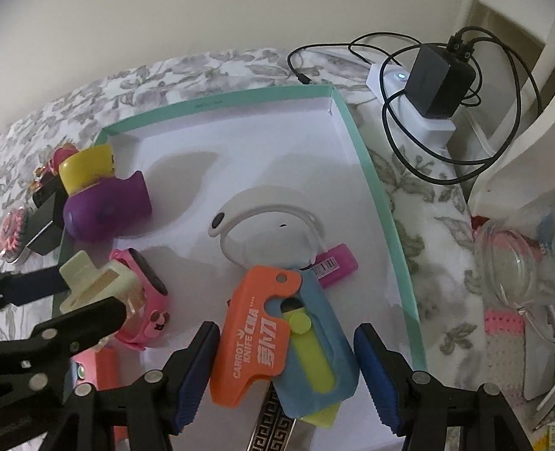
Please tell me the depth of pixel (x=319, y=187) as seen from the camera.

18.6 cm

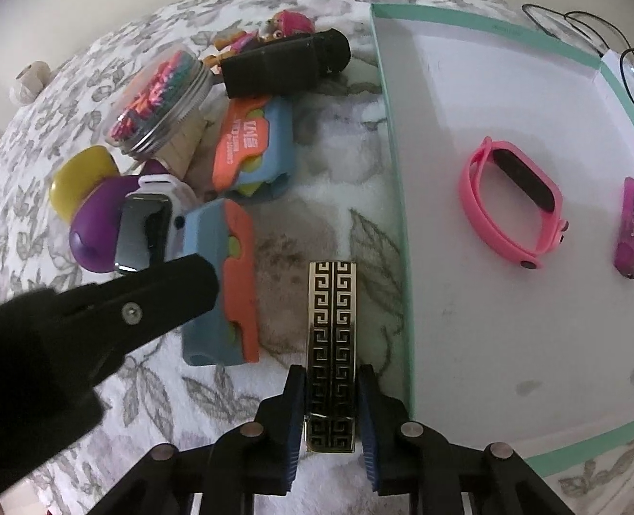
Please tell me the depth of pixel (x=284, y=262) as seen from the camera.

14.1 cm

